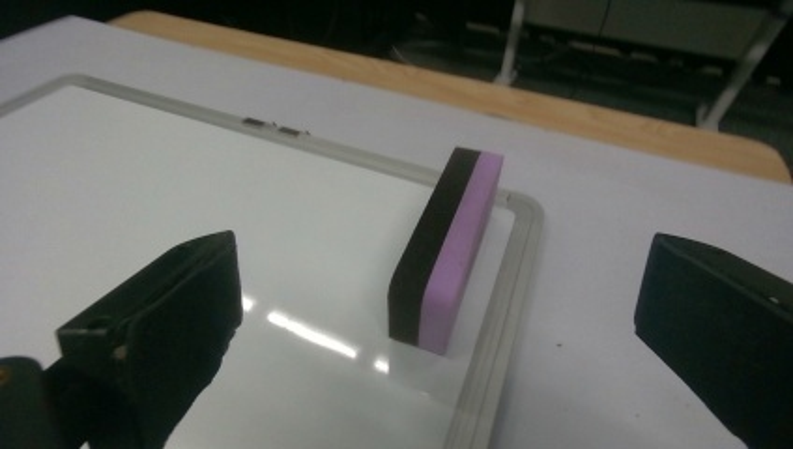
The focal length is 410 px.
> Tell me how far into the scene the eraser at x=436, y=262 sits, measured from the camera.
7 in
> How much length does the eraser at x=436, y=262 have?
4 in
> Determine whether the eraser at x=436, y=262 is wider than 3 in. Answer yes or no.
No
